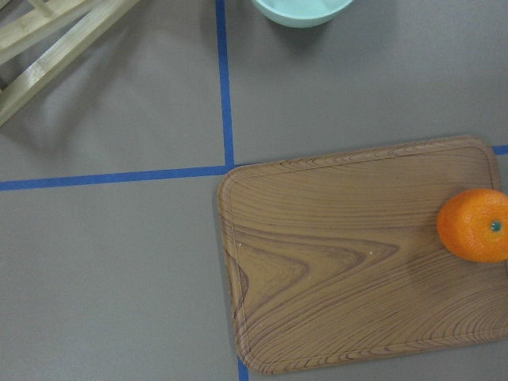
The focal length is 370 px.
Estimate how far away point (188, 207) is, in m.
0.403
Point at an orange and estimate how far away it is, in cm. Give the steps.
Position in the image: (473, 217)
Edges: (472, 190), (472, 260)
Apparent span = 260 - 190 = 70 px
Physical span ≈ 6.7 cm
Distance = focal length * physical span / apparent span = 370 * 6.7 / 70 = 35.4 cm
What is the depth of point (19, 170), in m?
0.406
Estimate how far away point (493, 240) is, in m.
0.333
